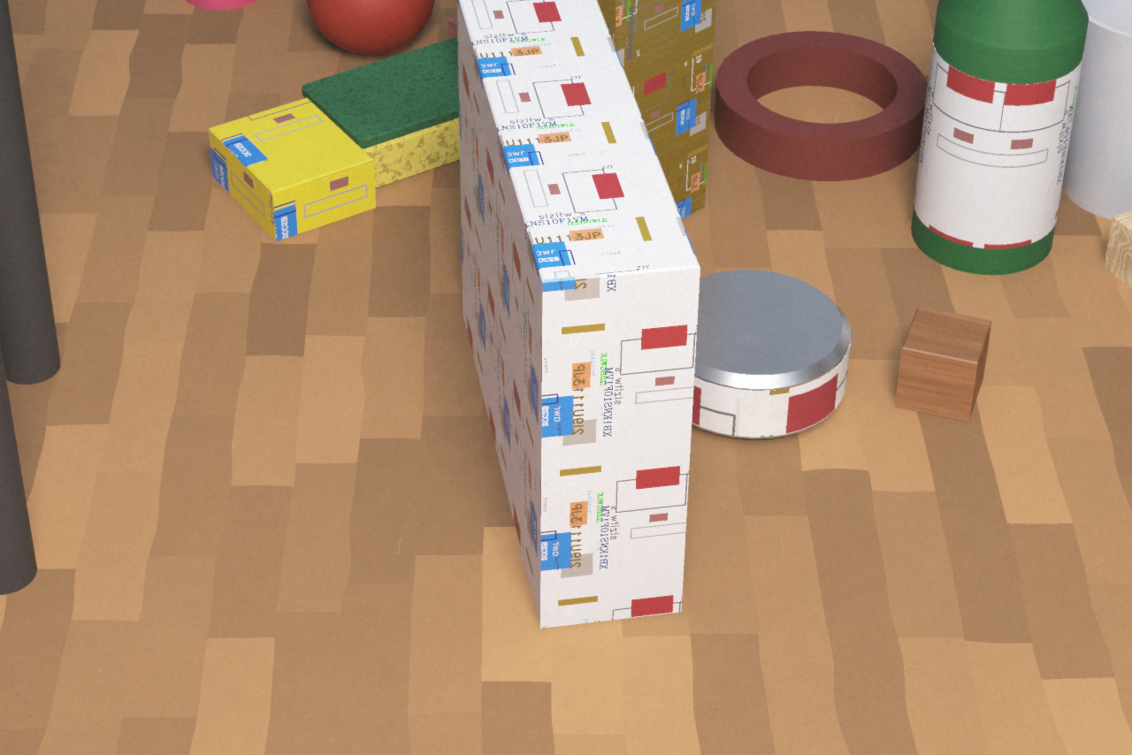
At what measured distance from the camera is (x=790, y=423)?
1031 millimetres

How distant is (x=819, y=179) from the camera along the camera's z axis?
3.932 feet

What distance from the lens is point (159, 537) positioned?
98.5 centimetres

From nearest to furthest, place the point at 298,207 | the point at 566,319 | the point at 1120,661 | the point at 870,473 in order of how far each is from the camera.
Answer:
the point at 566,319 < the point at 1120,661 < the point at 870,473 < the point at 298,207

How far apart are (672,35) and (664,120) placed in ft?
0.144

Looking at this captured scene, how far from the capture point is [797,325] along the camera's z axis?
1045mm

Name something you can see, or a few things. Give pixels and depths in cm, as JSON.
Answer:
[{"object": "cube", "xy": [943, 363], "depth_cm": 103.5}]

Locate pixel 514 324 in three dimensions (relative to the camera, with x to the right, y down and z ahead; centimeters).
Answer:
(-2.0, -2.0, 93.0)

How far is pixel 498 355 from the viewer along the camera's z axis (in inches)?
38.97

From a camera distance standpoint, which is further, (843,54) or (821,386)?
(843,54)

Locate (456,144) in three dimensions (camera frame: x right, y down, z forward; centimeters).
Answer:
(-5.4, -11.5, 120.1)

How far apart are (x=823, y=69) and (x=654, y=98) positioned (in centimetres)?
18.2

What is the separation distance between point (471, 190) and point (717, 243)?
173mm

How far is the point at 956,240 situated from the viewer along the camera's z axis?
1131 mm

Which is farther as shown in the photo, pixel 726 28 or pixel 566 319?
pixel 726 28

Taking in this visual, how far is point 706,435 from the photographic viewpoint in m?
1.041

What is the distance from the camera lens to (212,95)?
1257 mm

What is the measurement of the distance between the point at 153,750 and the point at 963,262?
458 mm
